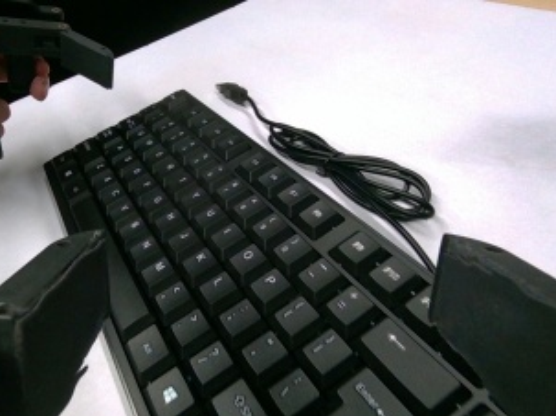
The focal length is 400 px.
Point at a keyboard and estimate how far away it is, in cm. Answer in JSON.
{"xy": [276, 343], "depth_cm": 15.4}
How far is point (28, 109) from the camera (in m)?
0.426
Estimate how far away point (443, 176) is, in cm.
22.2
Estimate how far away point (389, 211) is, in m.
0.206
